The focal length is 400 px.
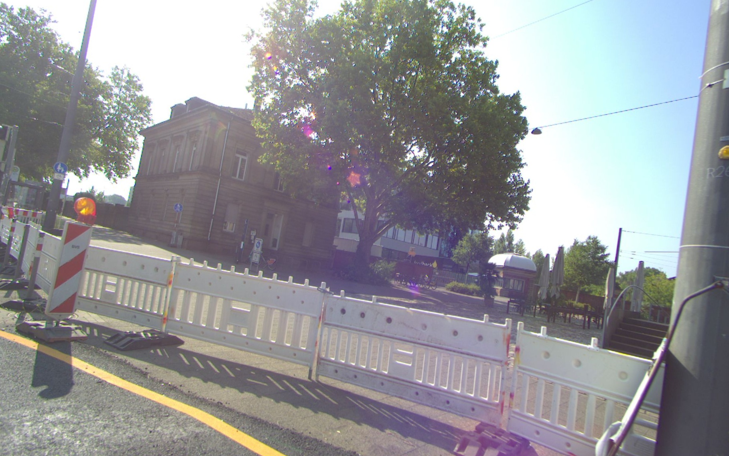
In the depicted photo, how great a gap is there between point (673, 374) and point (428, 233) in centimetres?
3253

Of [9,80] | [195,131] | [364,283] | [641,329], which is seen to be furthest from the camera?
[9,80]

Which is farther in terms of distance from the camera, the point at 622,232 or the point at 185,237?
the point at 622,232

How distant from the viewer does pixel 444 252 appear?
2898 inches

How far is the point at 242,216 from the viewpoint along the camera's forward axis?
30080 mm

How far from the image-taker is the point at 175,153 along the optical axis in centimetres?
3297

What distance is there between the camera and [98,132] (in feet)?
125

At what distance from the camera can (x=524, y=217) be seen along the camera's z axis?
2628cm

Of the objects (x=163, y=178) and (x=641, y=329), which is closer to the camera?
(x=641, y=329)

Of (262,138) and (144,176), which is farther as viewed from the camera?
(144,176)

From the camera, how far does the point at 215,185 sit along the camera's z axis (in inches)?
1123

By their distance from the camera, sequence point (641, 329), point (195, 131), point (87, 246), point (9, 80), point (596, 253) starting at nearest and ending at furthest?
point (87, 246) → point (641, 329) → point (195, 131) → point (9, 80) → point (596, 253)

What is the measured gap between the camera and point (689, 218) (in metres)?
2.53

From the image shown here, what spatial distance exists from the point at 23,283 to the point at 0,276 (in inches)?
61.1

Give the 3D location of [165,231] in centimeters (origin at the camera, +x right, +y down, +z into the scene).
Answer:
(-1532, 30, 3066)

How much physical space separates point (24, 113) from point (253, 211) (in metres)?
20.3

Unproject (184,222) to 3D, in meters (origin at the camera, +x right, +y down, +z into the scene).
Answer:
(-12.89, -0.37, 28.54)

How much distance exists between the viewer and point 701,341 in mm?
2275

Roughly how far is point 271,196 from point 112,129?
1854 centimetres

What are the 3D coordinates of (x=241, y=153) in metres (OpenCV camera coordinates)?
(-10.37, -6.03, 33.74)

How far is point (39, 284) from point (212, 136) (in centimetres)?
2308

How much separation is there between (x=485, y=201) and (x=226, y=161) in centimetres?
1876

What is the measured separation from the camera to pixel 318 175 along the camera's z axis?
22.9m
